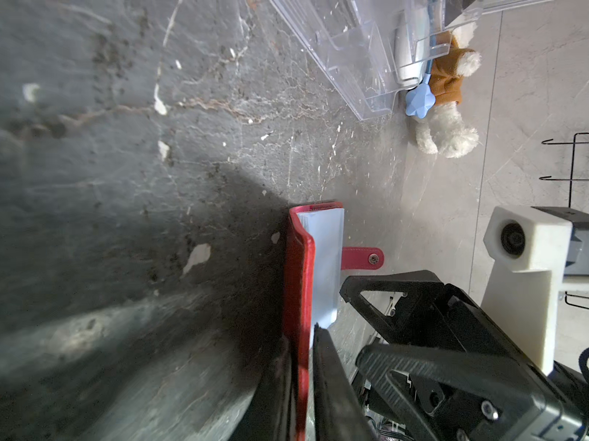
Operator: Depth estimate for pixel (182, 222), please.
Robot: 9.0 cm
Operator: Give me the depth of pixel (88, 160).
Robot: 6.4 cm
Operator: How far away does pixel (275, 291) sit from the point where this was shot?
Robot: 14.8 cm
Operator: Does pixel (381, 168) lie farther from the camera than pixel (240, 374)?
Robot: yes
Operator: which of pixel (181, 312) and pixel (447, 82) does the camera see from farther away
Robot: pixel (447, 82)
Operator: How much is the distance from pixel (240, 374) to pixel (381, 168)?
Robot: 32.4 cm
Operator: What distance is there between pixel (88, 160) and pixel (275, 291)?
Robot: 10.8 cm
